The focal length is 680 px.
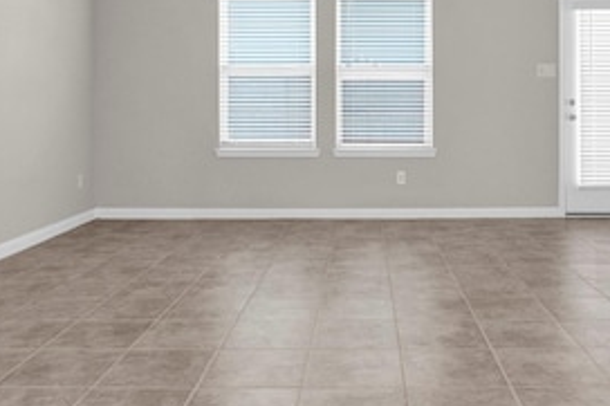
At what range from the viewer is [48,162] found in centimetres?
569

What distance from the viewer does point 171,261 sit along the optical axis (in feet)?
15.8

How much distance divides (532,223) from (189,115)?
3.29m

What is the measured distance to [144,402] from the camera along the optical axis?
2.55m

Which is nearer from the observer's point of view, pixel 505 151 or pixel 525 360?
pixel 525 360

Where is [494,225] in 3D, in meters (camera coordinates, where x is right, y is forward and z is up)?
(1.67, 5.94, -0.18)

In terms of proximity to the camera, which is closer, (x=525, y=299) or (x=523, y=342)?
(x=523, y=342)

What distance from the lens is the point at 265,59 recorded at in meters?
6.32

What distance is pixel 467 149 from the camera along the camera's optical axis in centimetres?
624

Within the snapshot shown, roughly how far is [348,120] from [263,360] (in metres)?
3.74

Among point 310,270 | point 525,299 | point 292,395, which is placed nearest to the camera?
point 292,395

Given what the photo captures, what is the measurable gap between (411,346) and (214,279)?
1636 millimetres

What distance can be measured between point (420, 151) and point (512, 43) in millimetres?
1327

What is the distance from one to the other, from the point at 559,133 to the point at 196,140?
11.1 feet

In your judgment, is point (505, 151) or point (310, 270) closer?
point (310, 270)

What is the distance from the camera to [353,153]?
6.33m

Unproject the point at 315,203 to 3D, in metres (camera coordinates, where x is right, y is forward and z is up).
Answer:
(0.11, 6.43, 0.02)

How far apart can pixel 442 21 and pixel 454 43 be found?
0.77ft

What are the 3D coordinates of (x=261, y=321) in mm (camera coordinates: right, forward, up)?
(-197, 3414, -551)

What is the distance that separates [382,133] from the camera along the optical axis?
20.7ft

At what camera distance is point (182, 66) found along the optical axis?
20.8 ft

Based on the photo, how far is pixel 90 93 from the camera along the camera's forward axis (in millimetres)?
6417

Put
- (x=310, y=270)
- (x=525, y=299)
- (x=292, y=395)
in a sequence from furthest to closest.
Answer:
(x=310, y=270)
(x=525, y=299)
(x=292, y=395)
